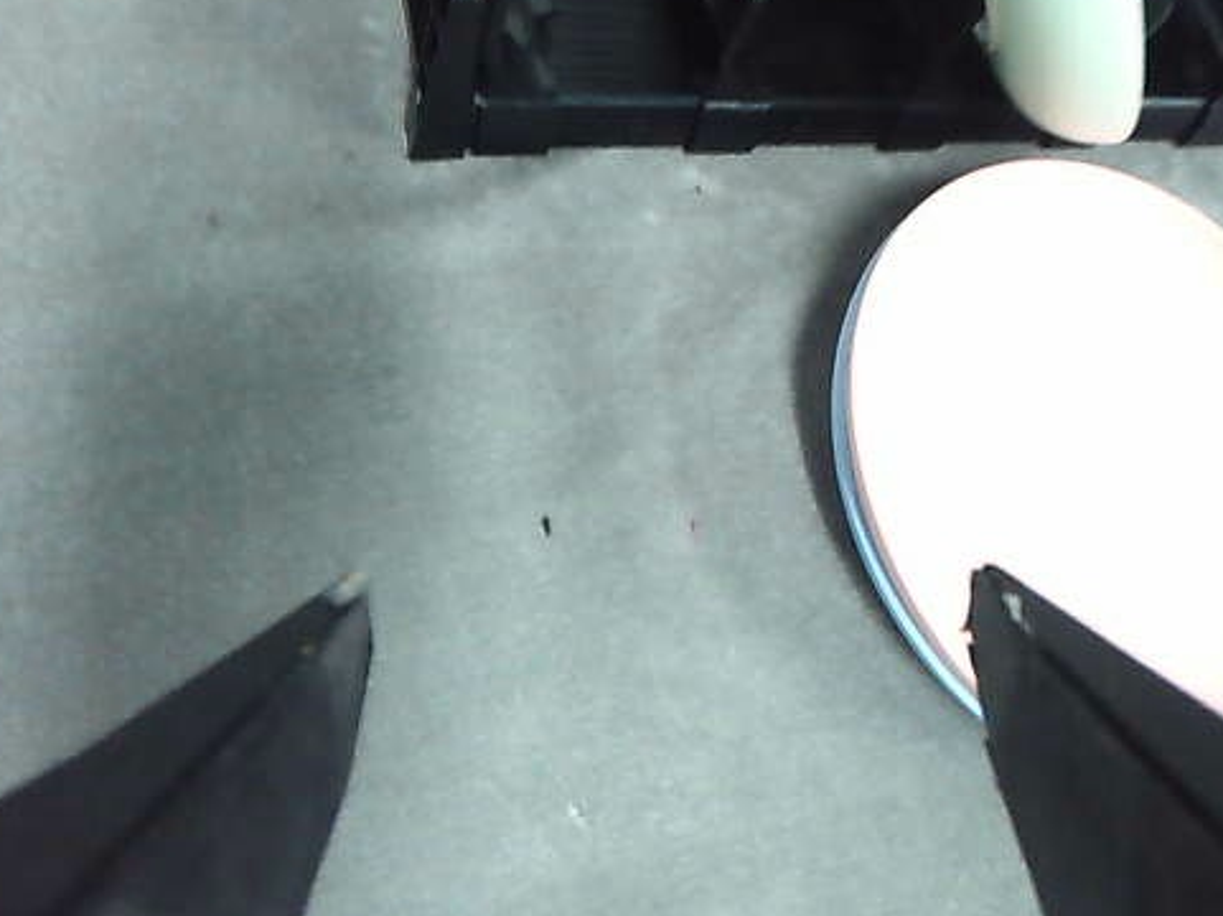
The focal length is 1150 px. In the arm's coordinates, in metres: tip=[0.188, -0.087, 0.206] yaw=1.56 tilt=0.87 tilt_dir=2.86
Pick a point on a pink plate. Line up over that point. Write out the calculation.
Pink plate: pixel (1092, 403)
Where the gripper would land: (443, 789)
Error right in the image ≈ 0.208 m
Error up in the image ≈ 0.126 m
Image right, in the arm's axes = (cos(yaw), sin(yaw)) = (cos(1.56), sin(1.56)) = (0.011, 1.000)
Image up, in the arm's axes = (-sin(yaw), cos(yaw)) = (-1.000, 0.011)
Move = error right * image right + error up * image up = 0.208 * (0.011, 1.000) + 0.126 * (-1.000, 0.011) = (-0.124, 0.209) m
Target = tip + move = (0.188, -0.087) + (-0.124, 0.209) = (0.064, 0.122) m
Length of the move = sqrt((-0.124)^2 + 0.209^2) = 0.243 m
Lined up before the move (within 0.02 m)? 0.243 >= 0.02, so no
